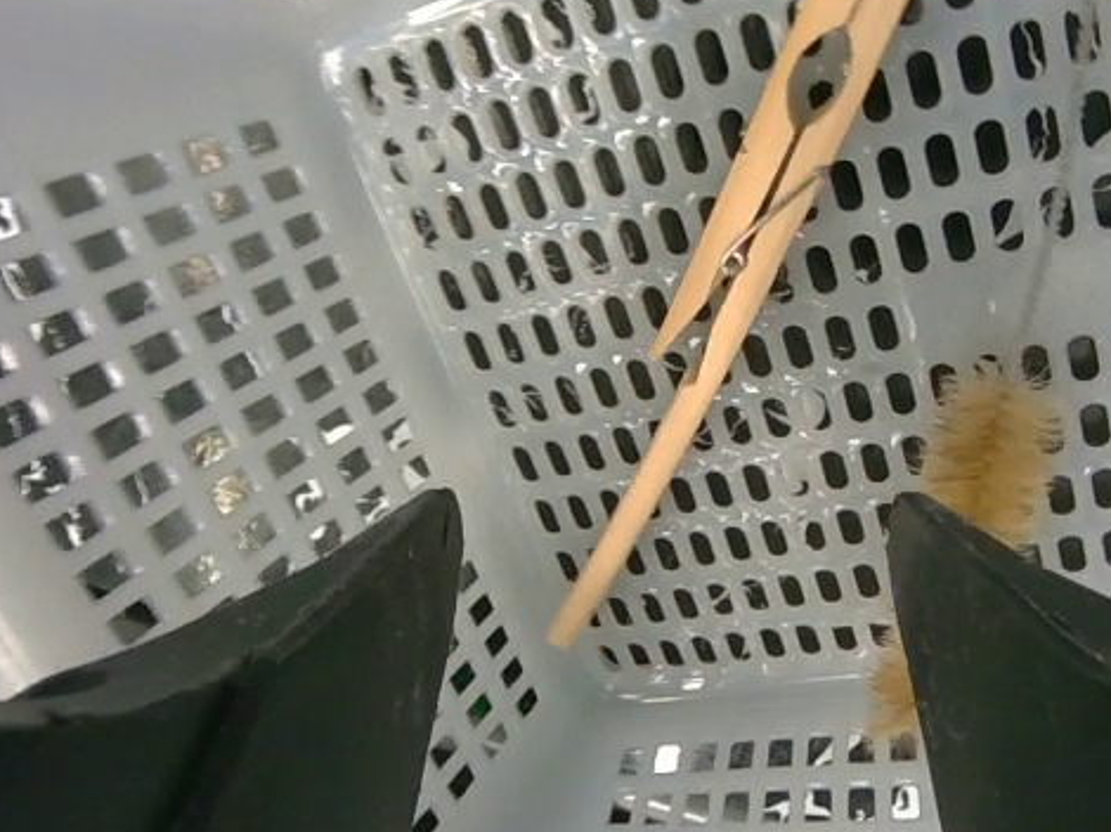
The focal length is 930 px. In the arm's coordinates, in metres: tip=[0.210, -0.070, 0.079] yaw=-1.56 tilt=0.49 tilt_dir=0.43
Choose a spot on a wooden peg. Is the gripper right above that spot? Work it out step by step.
Wooden peg: at (745, 263)
Spot straight below the gripper: (731, 373)
Offset right in the image ≈ 0.003 m
Offset up in the image ≈ 0.026 m
Image right, in the arm's axes = (cos(yaw), sin(yaw)) = (cos(-1.56), sin(-1.56)) = (0.011, -1.000)
Image up, in the arm's axes = (-sin(yaw), cos(yaw)) = (1.000, 0.011)
Move = offset right · image right + offset up · image up = 0.003 · (0.011, -1.000) + 0.026 · (1.000, 0.011) = (0.026, -0.003) m
New position = tip + move = (0.210, -0.070) + (0.026, -0.003) = (0.236, -0.073) m
Length of the move = √(0.026² + (-0.003)²) = 0.026 m
Lined up (within 0.02 m)? 0.026 ≥ 0.02, so no
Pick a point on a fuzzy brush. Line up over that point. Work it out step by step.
Fuzzy brush: at (982, 438)
Spot straight below the gripper: (731, 373)
Offset right in the image ≈ 0.054 m
Offset up in the image ≈ -0.013 m
Image right, in the arm's axes = (cos(yaw), sin(yaw)) = (cos(-1.56), sin(-1.56)) = (0.011, -1.000)
Image up, in the arm's axes = (-sin(yaw), cos(yaw)) = (1.000, 0.011)
Move = offset right · image right + offset up · image up = 0.054 · (0.011, -1.000) + (-0.013) · (1.000, 0.011) = (-0.012, -0.054) m
New position = tip + move = (0.210, -0.070) + (-0.012, -0.054) = (0.198, -0.124) m
Length of the move = √((-0.012)² + (-0.054)²) = 0.055 m
Lined up to begin with (within 0.02 m)? 0.055 ≥ 0.02, so no
